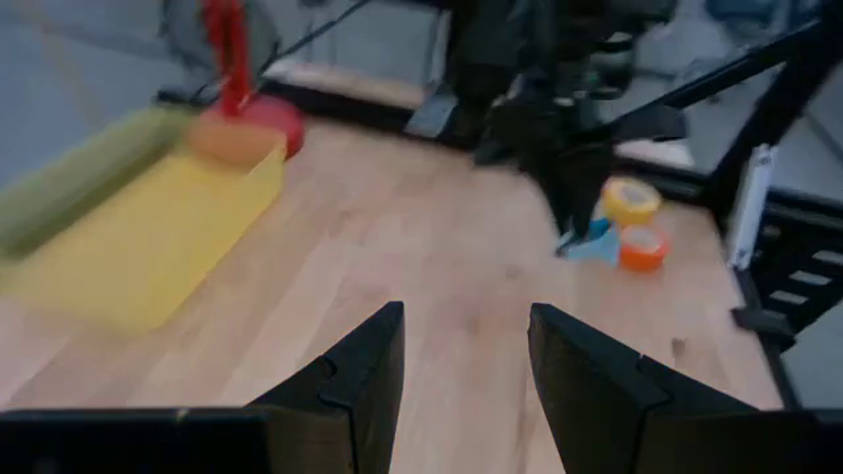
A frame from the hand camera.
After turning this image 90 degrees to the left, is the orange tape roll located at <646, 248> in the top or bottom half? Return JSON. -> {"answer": "top"}
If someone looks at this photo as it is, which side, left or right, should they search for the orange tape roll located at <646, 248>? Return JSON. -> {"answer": "right"}
